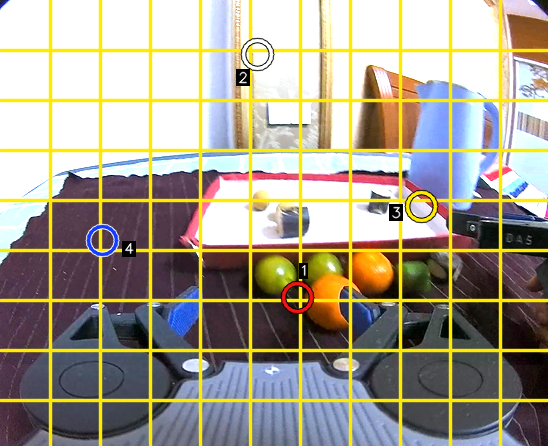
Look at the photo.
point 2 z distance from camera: 767 millimeters.
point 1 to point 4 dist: 259 millimeters.
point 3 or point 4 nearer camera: Point 4.
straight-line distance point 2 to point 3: 774 millimeters.
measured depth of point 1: 213 millimeters.
